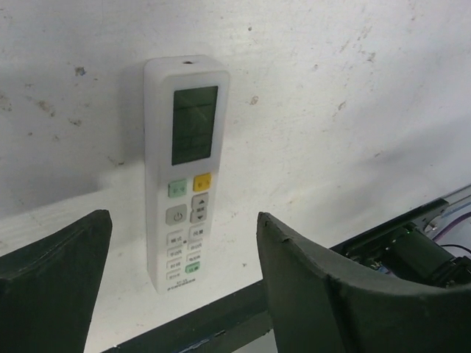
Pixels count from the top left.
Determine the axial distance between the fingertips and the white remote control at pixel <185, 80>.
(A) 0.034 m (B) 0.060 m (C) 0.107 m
(A) 0.034 m
